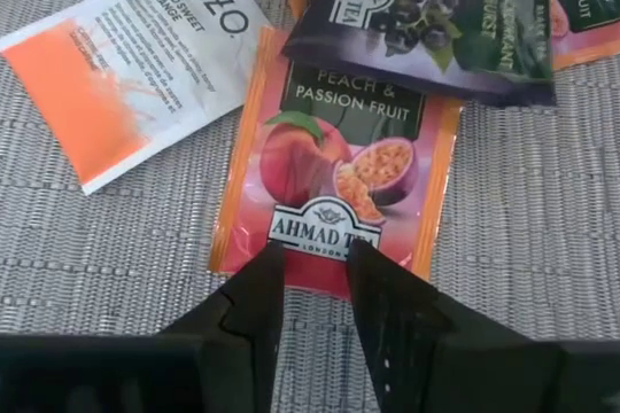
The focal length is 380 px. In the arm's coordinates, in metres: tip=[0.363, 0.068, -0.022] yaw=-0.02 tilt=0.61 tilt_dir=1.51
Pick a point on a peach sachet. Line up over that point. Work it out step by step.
Peach sachet: at (336, 172)
Where the gripper would land: (320, 269)
Error right in the image ≈ 0.003 m
Error up in the image ≈ 0.025 m
Image right, in the arm's axes = (cos(yaw), sin(yaw)) = (cos(-0.02), sin(-0.02)) = (1.000, -0.020)
Image up, in the arm's axes = (-sin(yaw), cos(yaw)) = (0.020, 1.000)
Move = error right * image right + error up * image up = 0.003 * (1.000, -0.020) + 0.025 * (0.020, 1.000) = (0.004, 0.025) m
Goal = tip + move = (0.363, 0.068) + (0.004, 0.025) = (0.367, 0.093) m
Distance to move = sqrt(0.004^2 + 0.025^2) = 0.025 m
Lined up already (within 0.02 m)? 0.025 >= 0.02, so no
